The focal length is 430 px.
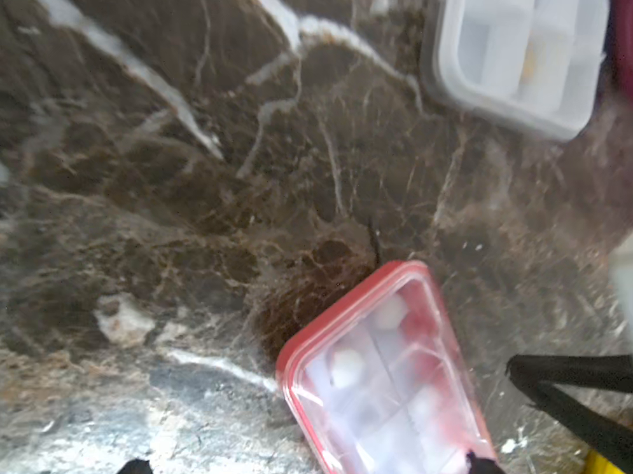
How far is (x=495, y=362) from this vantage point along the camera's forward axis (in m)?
0.211

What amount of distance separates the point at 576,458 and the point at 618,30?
0.226 metres

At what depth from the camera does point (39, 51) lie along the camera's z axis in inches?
4.26

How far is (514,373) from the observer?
19.3cm

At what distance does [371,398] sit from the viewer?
0.546 feet

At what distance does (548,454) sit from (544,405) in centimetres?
8.0

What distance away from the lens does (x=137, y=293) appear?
4.96 inches

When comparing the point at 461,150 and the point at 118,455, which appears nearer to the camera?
the point at 118,455

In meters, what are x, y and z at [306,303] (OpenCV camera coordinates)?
(-0.004, 0.023, 0.155)

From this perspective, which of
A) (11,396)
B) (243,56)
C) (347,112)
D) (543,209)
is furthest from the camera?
(543,209)

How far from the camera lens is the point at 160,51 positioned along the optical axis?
12.2 centimetres

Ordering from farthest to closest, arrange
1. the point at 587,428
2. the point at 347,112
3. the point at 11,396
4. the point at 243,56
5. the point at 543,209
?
the point at 543,209 → the point at 587,428 → the point at 347,112 → the point at 243,56 → the point at 11,396

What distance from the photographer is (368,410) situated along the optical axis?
0.166 m

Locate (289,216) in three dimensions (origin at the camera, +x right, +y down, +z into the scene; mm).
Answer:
(-9, -7, 148)

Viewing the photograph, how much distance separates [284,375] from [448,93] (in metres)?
0.115

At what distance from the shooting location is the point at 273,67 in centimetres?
14.0

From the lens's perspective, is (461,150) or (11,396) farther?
(461,150)

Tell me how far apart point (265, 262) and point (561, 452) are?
21.9cm

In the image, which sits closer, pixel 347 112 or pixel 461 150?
pixel 347 112

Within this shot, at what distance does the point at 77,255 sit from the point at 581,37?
21.7 cm

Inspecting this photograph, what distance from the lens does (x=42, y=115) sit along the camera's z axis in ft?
0.360

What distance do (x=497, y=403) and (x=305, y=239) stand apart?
0.138 meters

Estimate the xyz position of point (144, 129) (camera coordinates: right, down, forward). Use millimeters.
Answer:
(-50, -29, 122)
